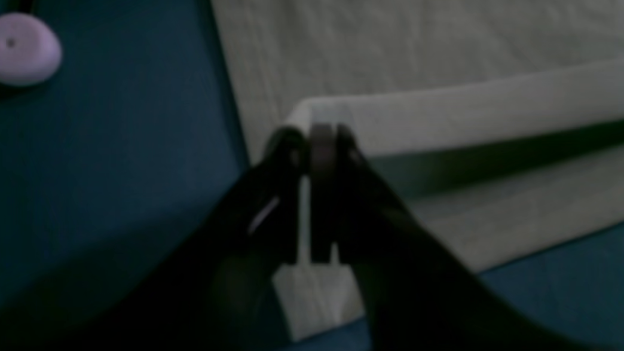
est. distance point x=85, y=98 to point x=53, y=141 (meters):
0.027
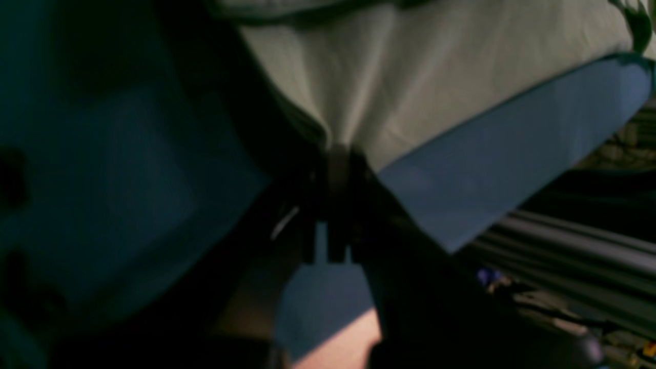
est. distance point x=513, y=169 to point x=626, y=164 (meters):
0.948
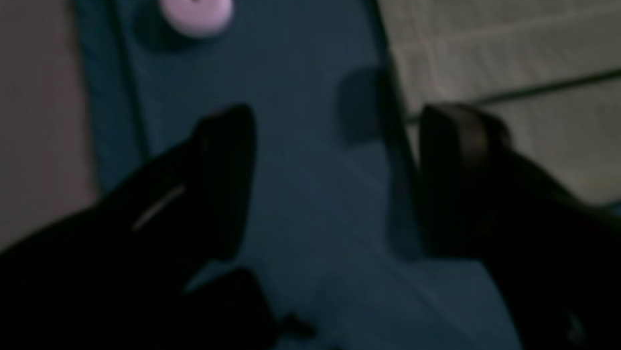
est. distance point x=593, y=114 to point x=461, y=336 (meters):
0.146
